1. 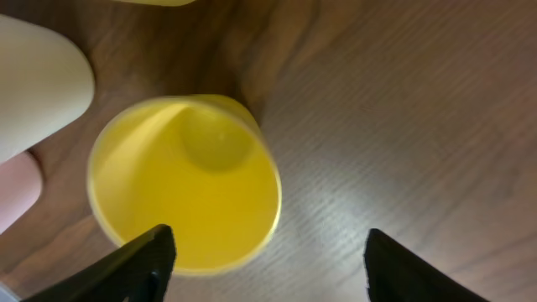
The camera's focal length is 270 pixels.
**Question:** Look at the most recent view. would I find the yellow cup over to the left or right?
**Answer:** left

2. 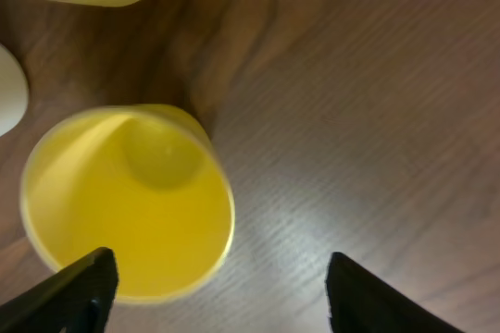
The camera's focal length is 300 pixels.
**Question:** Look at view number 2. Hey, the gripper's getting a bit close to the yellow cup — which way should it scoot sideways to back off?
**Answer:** right

